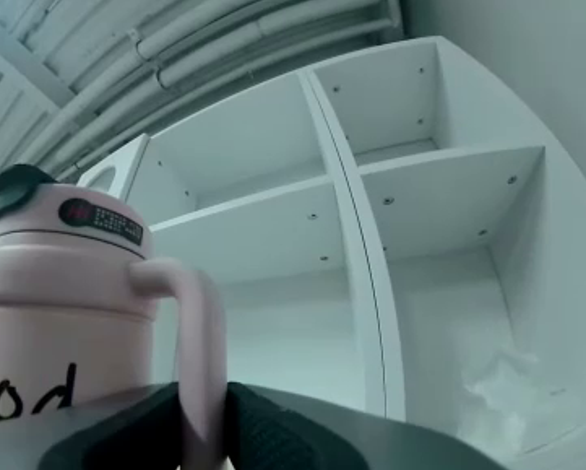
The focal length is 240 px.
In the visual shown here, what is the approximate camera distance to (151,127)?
1.171 metres

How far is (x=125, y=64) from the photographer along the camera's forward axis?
83.4cm

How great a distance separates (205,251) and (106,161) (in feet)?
1.469

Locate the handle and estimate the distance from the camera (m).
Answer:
(202, 360), 0.082 m

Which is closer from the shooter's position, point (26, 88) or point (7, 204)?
point (7, 204)

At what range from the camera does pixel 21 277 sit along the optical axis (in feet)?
0.177

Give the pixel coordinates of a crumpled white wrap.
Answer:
(513, 384)

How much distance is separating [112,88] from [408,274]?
1517 millimetres

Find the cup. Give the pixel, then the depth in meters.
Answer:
(51,326), 0.058 meters

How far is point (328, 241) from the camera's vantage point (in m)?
0.388

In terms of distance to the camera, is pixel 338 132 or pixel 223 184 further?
pixel 223 184

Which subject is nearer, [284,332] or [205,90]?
[284,332]

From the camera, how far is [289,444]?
5.9cm

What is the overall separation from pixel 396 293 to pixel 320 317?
134 millimetres

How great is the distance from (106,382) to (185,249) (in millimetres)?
339

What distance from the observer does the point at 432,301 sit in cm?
40.3

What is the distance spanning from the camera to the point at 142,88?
0.960 meters

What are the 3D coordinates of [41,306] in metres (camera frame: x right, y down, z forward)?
(-0.092, 0.026, 0.057)

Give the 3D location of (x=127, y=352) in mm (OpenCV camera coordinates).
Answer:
(-65, 49, 78)

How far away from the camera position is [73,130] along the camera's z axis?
43.28 inches
